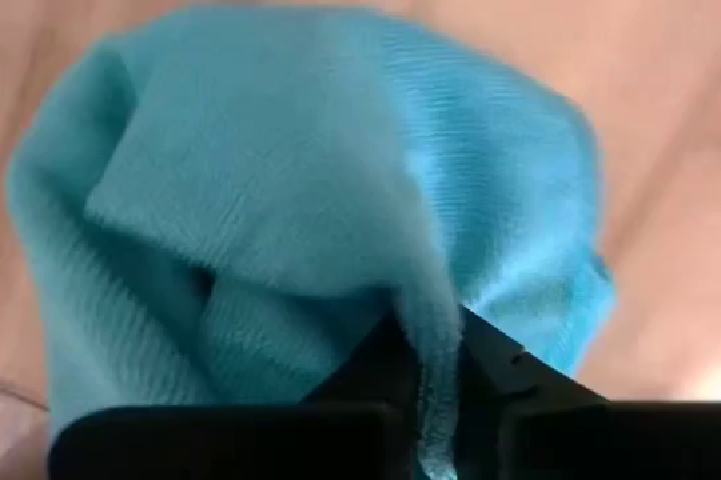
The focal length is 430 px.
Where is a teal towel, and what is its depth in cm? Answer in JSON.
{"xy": [433, 350], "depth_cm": 8.3}
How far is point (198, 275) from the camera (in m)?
0.114
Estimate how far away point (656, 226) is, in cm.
13.7
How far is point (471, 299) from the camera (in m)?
0.120
